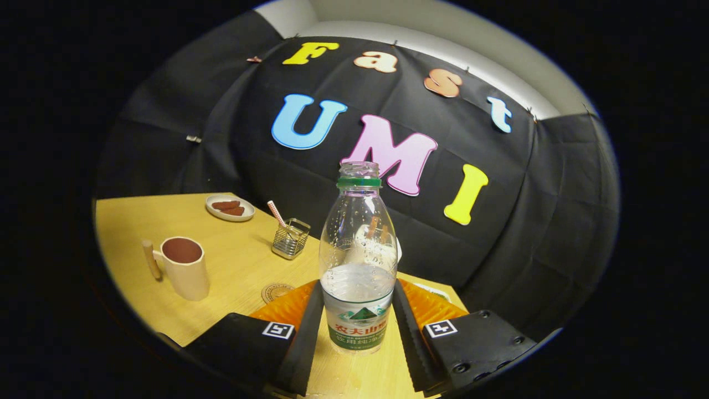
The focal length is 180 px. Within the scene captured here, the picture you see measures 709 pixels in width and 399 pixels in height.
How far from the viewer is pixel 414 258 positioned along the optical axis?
748mm

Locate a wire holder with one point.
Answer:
[291, 240]

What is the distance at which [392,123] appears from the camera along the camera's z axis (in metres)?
0.691

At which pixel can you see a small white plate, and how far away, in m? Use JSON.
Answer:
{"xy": [229, 208], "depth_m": 0.568}

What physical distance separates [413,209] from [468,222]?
11.08 inches

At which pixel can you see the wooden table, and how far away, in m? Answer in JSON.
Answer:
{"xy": [237, 271], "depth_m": 0.311}

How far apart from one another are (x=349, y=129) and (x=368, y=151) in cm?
13.6

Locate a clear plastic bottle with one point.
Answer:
(358,261)

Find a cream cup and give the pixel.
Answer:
(185, 268)

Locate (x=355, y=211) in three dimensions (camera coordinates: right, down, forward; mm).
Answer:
(-3, 4, 113)

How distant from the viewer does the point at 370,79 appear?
2.202ft

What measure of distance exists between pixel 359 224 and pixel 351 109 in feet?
2.525

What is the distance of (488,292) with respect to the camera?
2.162 feet

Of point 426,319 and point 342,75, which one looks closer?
point 426,319

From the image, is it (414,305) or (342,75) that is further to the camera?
(342,75)

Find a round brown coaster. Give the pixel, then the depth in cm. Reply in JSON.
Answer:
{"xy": [275, 291], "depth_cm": 28.9}

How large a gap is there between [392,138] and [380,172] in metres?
0.175

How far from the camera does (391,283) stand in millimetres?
114

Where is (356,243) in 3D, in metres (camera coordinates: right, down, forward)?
(-0.002, 0.026, 0.108)

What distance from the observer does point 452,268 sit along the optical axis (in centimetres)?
74.7

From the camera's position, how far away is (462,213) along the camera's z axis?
0.718 meters

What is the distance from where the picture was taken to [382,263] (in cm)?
11.0
